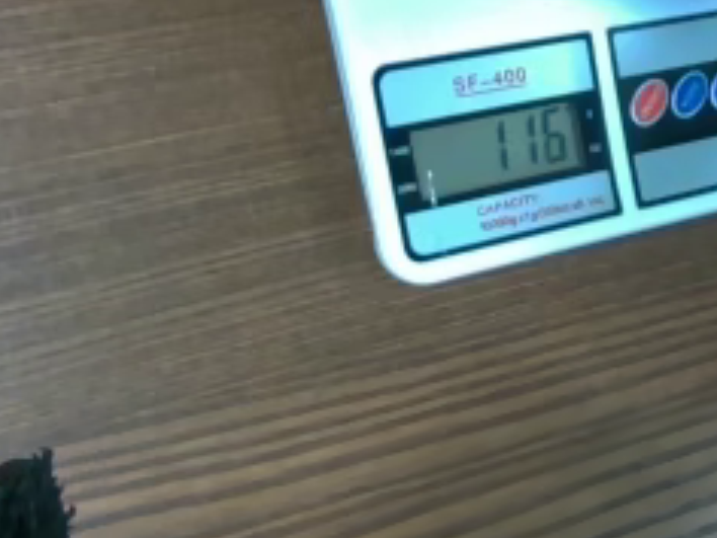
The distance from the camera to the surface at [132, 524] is 27.9 cm.
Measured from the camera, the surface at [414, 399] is 29.2 cm away.
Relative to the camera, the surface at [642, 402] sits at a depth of 30.4 cm.
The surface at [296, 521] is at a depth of 28.6 cm.
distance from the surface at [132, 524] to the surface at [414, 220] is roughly 10.8 cm
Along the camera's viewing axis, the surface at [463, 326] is 29.5 cm out.
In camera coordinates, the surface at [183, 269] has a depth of 28.3 cm.
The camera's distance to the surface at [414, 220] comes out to 27.7 cm.
